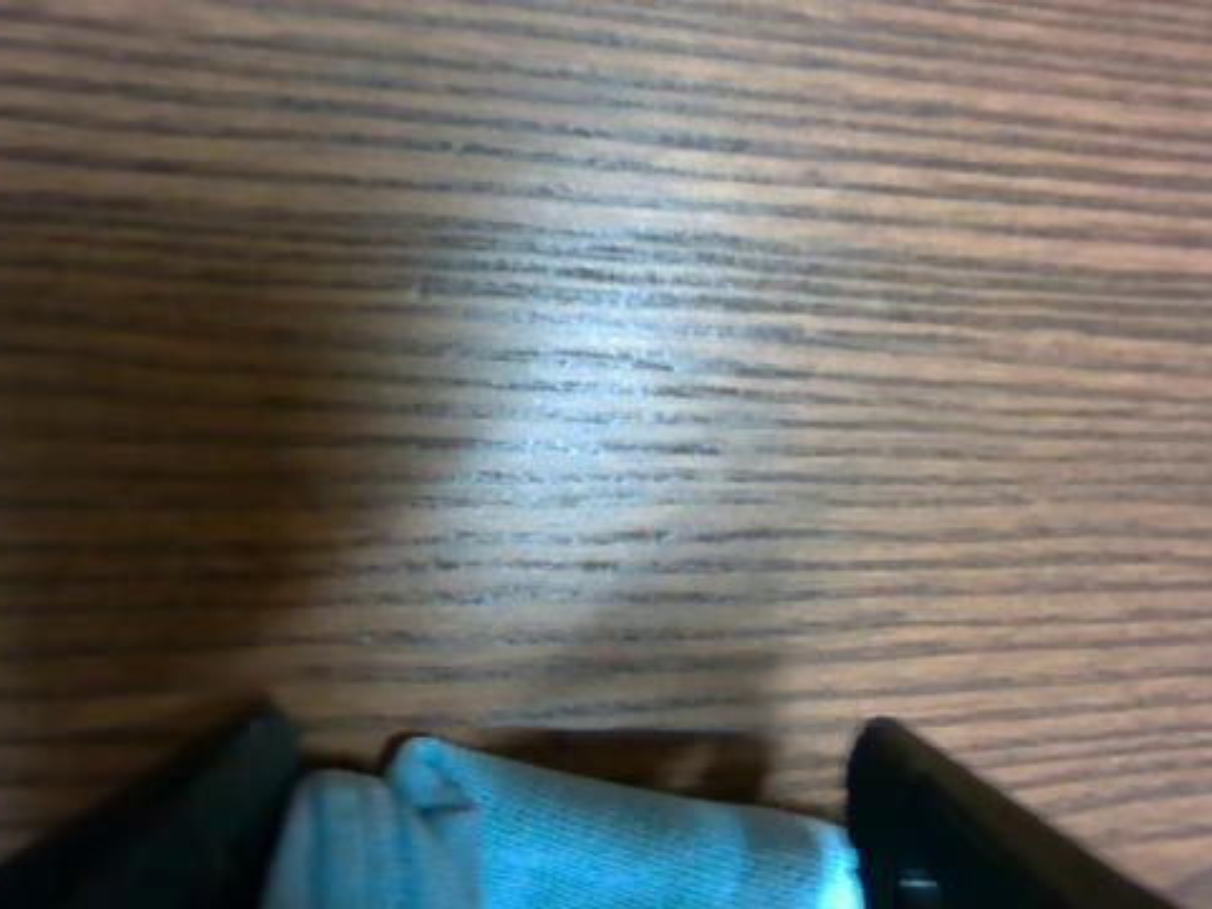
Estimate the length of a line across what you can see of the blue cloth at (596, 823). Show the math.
Physical size ≈ 7.0 cm
Endpoints: (286, 823), (821, 823)
Apparent size = 821 - 286 = 535 px
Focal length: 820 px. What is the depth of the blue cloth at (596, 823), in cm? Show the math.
Depth = focal length * physical size / apparent size = 820 * 7.0 / 535 = 10.7 cm
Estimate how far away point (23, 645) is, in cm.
9.2
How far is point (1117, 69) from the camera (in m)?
0.116
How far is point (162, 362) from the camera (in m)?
0.092
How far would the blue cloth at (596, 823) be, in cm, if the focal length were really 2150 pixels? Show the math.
Depth = focal length * physical size / apparent size = 2150 * 7.0 / 535 = 28.1 cm
